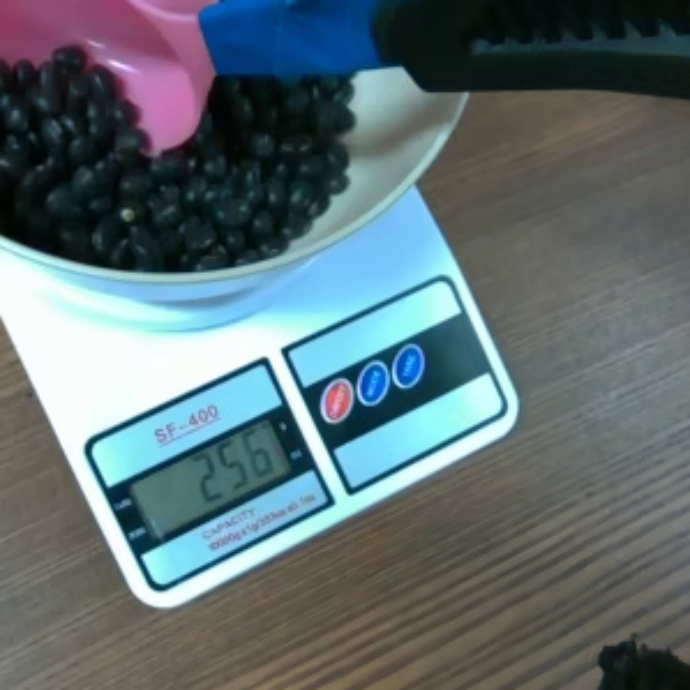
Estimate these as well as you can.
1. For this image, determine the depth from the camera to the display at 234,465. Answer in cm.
25.5 centimetres.
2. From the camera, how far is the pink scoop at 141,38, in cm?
20.6 centimetres.
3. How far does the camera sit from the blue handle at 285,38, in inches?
6.5 inches.
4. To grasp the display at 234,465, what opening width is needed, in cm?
2.1 centimetres.
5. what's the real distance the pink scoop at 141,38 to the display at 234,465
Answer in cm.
13.2 centimetres.
